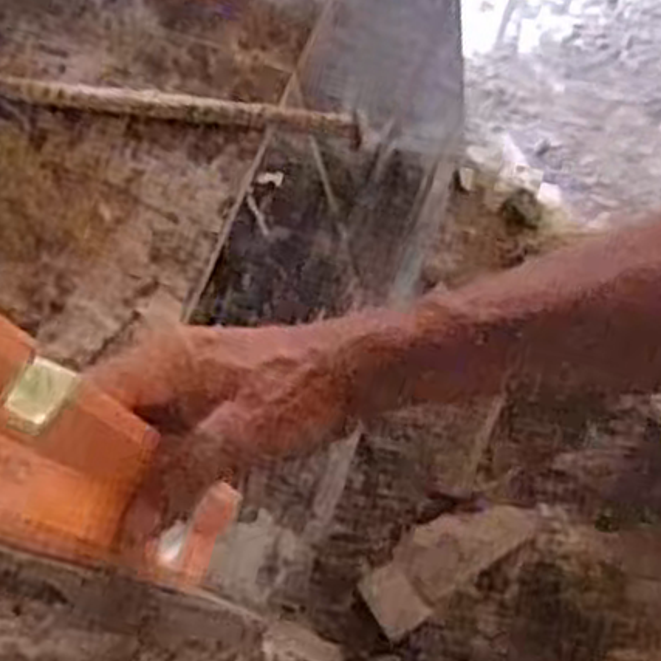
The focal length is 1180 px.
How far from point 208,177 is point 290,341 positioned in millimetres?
224

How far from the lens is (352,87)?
4.906 feet

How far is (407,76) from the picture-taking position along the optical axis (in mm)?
1518

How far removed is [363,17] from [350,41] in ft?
0.11

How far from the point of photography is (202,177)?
700mm

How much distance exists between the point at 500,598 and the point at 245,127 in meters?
0.81

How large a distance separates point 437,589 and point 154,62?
80.2 cm

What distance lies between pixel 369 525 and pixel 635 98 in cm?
65.1

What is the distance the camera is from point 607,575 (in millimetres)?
1344

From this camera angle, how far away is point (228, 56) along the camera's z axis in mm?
729

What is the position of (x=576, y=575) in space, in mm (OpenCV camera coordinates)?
(281, 277, 1349)

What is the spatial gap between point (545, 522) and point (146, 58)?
0.82 m

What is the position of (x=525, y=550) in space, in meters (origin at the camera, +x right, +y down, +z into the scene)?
(0.224, 0.250, 1.359)

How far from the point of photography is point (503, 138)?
1.52 metres

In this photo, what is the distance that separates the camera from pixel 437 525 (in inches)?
54.16

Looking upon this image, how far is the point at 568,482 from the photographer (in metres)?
1.35

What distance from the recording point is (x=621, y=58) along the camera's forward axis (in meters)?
1.53

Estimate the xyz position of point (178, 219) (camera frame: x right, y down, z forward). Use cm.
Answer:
(-8.8, -6.6, 69.6)
